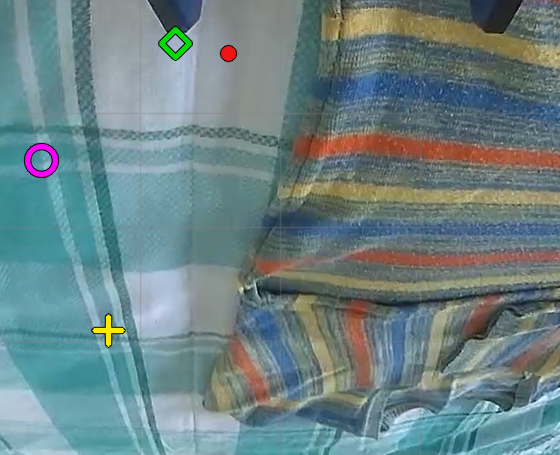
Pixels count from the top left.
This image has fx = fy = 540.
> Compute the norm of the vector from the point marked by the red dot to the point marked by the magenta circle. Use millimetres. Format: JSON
{"answer_mm": 97}
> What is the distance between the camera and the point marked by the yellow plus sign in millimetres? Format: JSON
{"answer_mm": 326}
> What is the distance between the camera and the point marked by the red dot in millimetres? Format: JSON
{"answer_mm": 181}
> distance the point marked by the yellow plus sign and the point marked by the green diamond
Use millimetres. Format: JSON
{"answer_mm": 211}
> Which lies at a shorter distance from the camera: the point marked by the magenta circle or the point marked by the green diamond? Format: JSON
{"answer": "point marked by the green diamond"}
